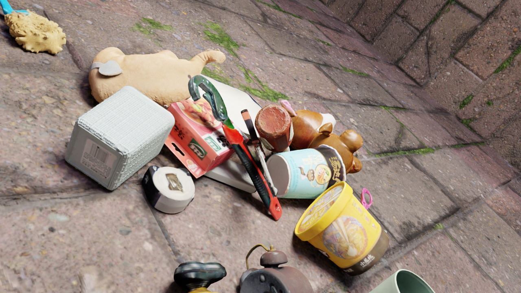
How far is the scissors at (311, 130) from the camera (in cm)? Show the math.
Opposite edges: (292, 139), (362, 143)
Physical size across the view ≈ 18.0 cm
Size in the image = √((362 − 292)² + (143 − 139)²) = 70 px
Focal length ≈ 370 px
Depth = focal length × physical size / size in the image = 370 × 18.0 / 70 = 95.1 cm
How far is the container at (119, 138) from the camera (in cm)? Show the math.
Opposite edges: (146, 96), (91, 179)
Physical size across the view ≈ 13.5 cm
Size in the image = √((146 − 91)² + (179 − 96)²) = 100 px
Depth = focal length × physical size / size in the image = 370 × 13.5 / 100 = 50.0 cm
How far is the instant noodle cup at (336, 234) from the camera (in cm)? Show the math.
Opposite edges: (313, 201), (376, 263)
Physical size across the view ≈ 14.5 cm
Size in the image = √((376 − 313)² + (263 − 201)²) = 88 px
Depth = focal length × physical size / size in the image = 370 × 14.5 / 88 = 61.0 cm
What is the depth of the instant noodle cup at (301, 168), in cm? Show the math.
Opposite edges: (268, 171), (345, 171)
Physical size across the view ≈ 14.2 cm
Size in the image = 345 − 268 = 77 px
Depth = focal length × physical size / size in the image = 370 × 14.2 / 77 = 68.2 cm
